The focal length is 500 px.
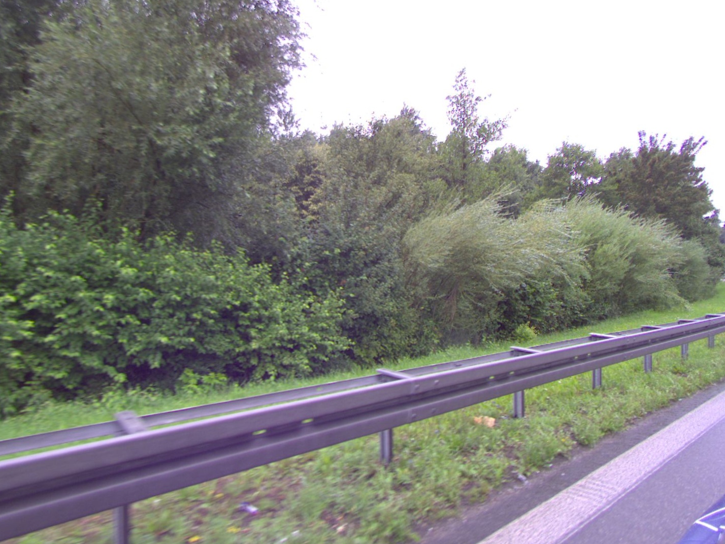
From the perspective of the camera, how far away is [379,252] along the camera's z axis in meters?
11.2

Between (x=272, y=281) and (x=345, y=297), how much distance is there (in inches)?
87.3

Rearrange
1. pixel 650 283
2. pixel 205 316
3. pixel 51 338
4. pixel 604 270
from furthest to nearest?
pixel 650 283
pixel 604 270
pixel 205 316
pixel 51 338

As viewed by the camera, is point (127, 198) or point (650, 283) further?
point (650, 283)

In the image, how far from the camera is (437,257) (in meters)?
10.8

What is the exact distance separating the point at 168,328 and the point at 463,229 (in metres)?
6.77

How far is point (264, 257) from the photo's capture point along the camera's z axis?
1011 cm

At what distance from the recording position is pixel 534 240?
43.9ft

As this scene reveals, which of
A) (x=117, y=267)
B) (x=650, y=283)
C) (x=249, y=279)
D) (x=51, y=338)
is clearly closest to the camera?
(x=51, y=338)

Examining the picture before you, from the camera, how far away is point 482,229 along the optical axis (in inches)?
456

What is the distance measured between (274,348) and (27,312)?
3847mm

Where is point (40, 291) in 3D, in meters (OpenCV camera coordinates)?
(-4.57, 0.27, 6.71)

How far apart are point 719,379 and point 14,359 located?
952 centimetres

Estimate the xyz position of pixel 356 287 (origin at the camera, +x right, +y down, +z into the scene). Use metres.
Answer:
(-0.15, 0.30, 10.20)

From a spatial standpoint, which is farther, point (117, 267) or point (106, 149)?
point (106, 149)

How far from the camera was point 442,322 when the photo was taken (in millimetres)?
13309

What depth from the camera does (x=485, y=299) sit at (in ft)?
45.8

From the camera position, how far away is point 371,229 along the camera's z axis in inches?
400

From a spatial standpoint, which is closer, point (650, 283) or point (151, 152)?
point (151, 152)

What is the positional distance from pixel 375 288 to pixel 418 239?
1.82m

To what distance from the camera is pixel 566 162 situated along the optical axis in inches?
1400

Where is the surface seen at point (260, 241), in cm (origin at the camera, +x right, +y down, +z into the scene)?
(-200, -58, 971)

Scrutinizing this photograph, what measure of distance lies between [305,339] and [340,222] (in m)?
4.10
